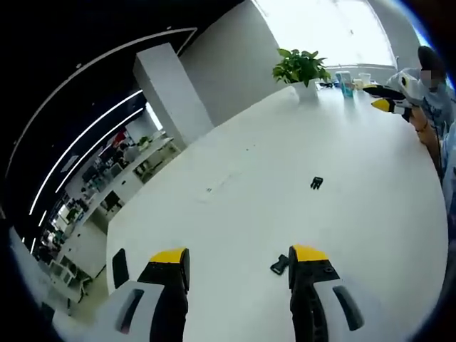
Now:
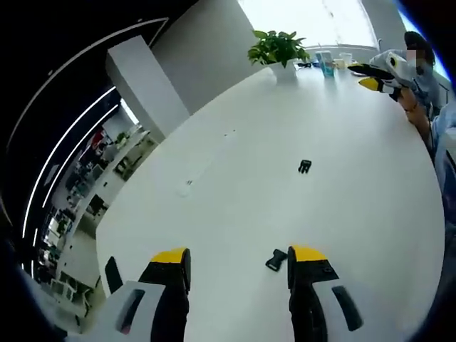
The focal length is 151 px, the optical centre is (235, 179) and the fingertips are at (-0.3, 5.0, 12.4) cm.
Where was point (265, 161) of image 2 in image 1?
[281, 176]
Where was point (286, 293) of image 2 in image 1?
[288, 294]
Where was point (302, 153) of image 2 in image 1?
[315, 169]
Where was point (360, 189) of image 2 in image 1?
[367, 206]
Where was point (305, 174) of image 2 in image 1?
[316, 190]
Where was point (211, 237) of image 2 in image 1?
[222, 241]
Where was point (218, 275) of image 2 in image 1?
[224, 276]
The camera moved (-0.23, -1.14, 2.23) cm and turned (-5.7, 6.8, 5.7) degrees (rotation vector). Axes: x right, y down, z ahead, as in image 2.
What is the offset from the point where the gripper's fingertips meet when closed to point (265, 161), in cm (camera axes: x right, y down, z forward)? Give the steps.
Match in image 1: (281, 176)
Lens distortion: small
Without the rotation = (281, 176) rotated by (5.7, -6.8, -5.7) degrees = (261, 158)
Shift in x = 261 - 265 = -4 px, too small to triangulate
Depth by eye: about 32.5 cm
Right of the camera = (x - centre x) * depth / focal length = (265 - 235) * 32.5 / 151 = 6.5 cm
Down from the camera = (y - centre y) * depth / focal length = (161 - 179) * 32.5 / 151 = -3.9 cm
Offset = (right, down, depth) - fingertips = (6.5, -3.9, 32.5) - (-0.3, 5.0, 12.4) = (6.8, -8.9, 20.1) cm
Between the fingers? no
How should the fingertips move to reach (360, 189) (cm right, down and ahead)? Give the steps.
Match in image 1: (367, 206)
Lens distortion: too large to triangulate
Depth by eye: about 18.2 cm
Right of the camera: about 20.4 cm
Down from the camera: about 1.8 cm
Offset = (right, down, depth) - fingertips = (20.4, 1.8, 18.2) - (-0.3, 5.0, 12.4) = (20.7, -3.2, 5.8) cm
Between the fingers? no
